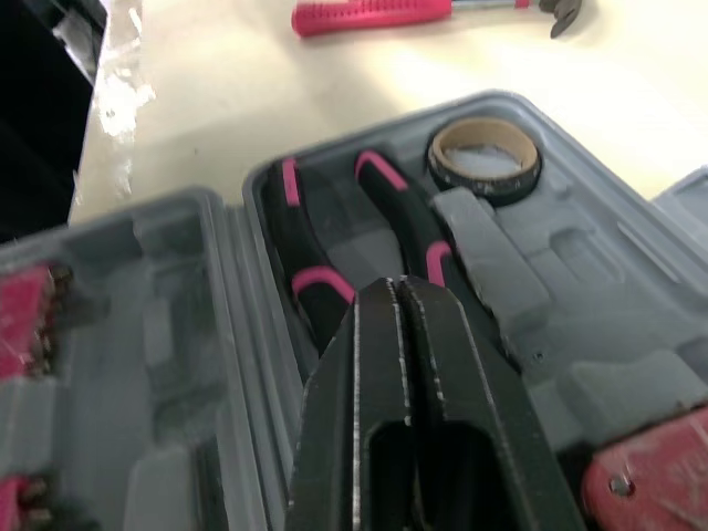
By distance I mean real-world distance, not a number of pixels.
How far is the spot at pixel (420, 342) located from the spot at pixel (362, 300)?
1.6 centimeters

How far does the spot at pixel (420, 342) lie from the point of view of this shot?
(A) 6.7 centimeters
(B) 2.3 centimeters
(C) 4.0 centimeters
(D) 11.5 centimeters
A

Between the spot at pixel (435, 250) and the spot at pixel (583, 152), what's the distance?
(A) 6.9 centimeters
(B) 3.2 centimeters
A

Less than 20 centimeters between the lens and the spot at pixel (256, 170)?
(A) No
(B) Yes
B

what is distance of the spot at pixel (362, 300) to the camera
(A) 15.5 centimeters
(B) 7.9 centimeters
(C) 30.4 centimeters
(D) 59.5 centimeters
B

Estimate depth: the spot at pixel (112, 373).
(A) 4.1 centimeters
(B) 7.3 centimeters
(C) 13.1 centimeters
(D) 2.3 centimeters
C

